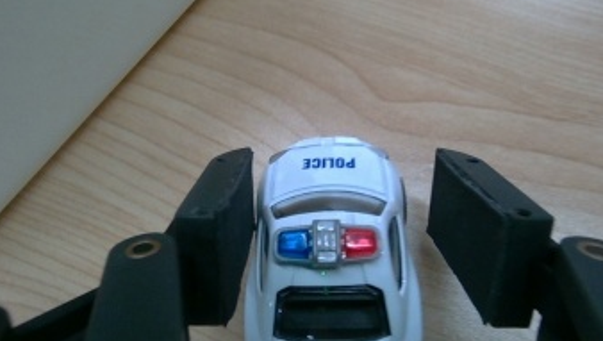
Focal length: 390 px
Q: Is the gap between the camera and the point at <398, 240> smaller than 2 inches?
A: No
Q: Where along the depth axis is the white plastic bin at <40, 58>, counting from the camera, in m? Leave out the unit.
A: 0.112
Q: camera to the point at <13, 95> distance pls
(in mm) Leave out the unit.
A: 111
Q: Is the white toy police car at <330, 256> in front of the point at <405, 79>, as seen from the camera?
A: Yes
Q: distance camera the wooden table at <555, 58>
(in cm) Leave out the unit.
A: 13.3
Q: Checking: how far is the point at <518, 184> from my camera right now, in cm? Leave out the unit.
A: 11.8
